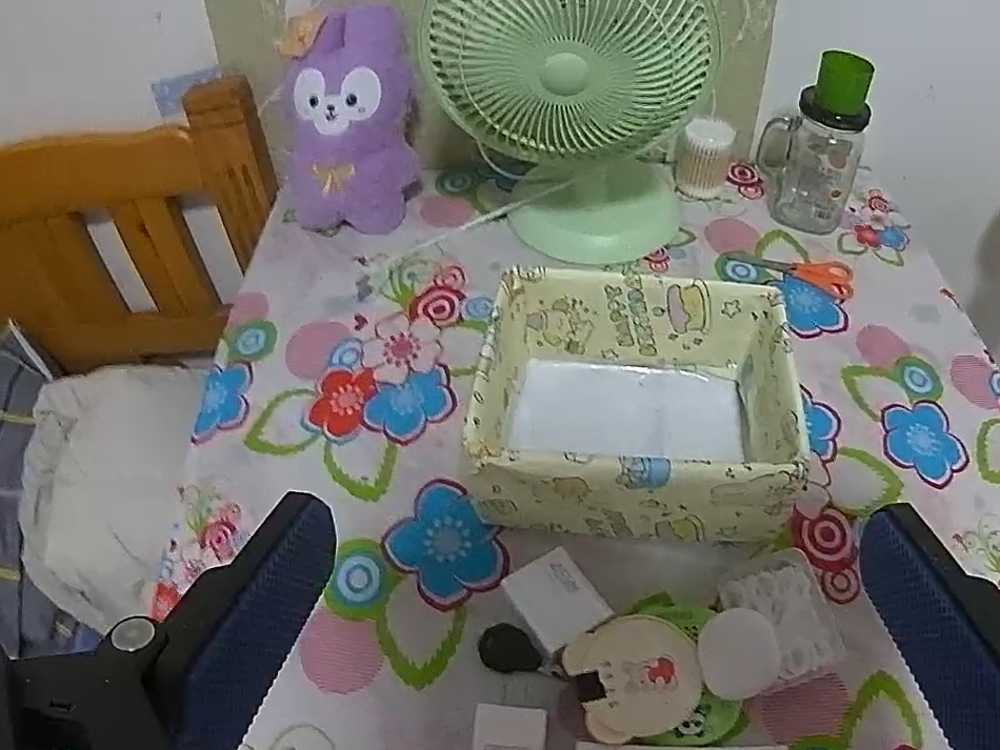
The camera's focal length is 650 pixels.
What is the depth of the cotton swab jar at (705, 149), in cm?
70.5
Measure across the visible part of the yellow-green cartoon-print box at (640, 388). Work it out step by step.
True size ~ 17.9 cm
Edge pixels: (630, 536), (648, 275)
Size in the image = sqrt((648 - 630)**2 + (536 - 275)**2) = 262 px
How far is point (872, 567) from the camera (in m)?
0.10
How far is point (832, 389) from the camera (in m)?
0.51
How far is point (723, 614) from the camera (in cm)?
34.4
